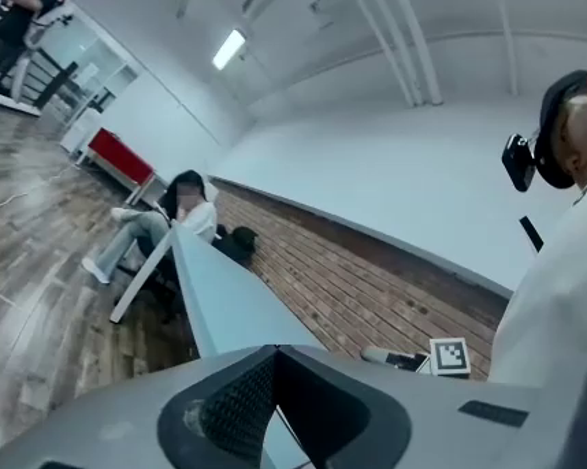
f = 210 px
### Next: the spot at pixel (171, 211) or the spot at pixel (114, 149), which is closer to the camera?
The spot at pixel (171, 211)

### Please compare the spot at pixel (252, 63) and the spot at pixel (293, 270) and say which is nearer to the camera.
The spot at pixel (293, 270)

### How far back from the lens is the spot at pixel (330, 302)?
About 1.19 metres

